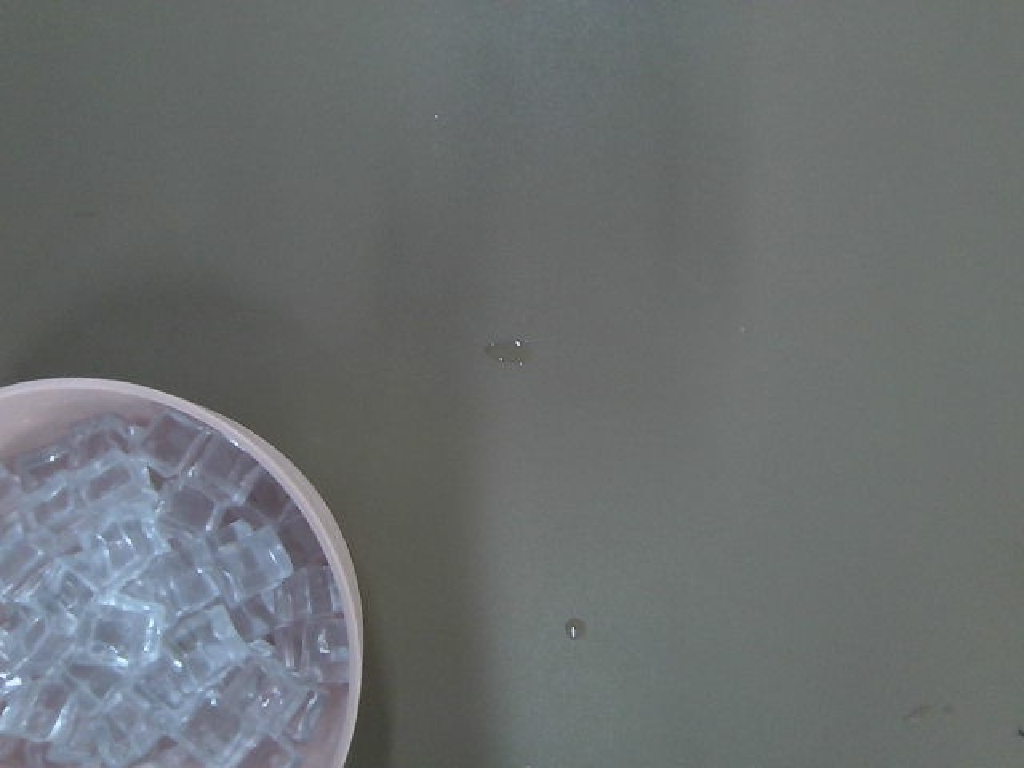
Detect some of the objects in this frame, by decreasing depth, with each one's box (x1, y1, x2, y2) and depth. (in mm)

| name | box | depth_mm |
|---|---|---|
| water droplet | [483, 338, 533, 366] | 352 |
| clear plastic cube | [14, 440, 74, 493] | 303 |
| clear plastic cube | [274, 566, 342, 624] | 302 |
| clear plastic cube | [285, 688, 330, 744] | 301 |
| clear plastic cube | [229, 592, 278, 642] | 301 |
| clear plastic cube | [299, 618, 349, 683] | 300 |
| clear plastic cube | [222, 654, 307, 736] | 299 |
| clear plastic cube | [214, 526, 293, 605] | 299 |
| clear plastic cube | [157, 485, 221, 534] | 297 |
| clear plastic cube | [139, 410, 211, 477] | 297 |
| clear plastic cube | [0, 539, 48, 597] | 297 |
| clear plastic cube | [176, 694, 245, 766] | 296 |
| clear plastic cube | [186, 435, 258, 501] | 295 |
| clear plastic cube | [0, 680, 74, 742] | 294 |
| clear plastic cube | [163, 605, 248, 686] | 294 |
| clear plastic cube | [94, 691, 163, 768] | 292 |
| clear plastic cube | [75, 594, 165, 667] | 290 |
| pink bowl | [0, 378, 363, 768] | 288 |

